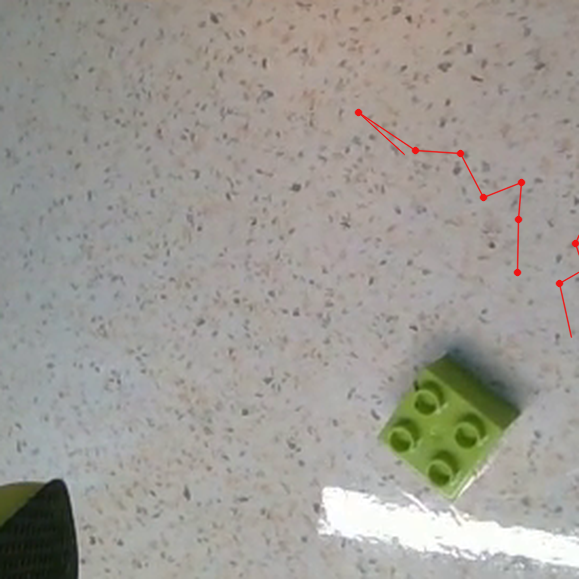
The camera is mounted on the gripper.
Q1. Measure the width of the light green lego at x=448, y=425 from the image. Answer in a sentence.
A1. For the light green lego at x=448, y=425, the width is 3.1 cm.

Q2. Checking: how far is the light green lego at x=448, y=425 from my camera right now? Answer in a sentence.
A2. The camera sees the light green lego at x=448, y=425 at a depth of 26.2 cm.

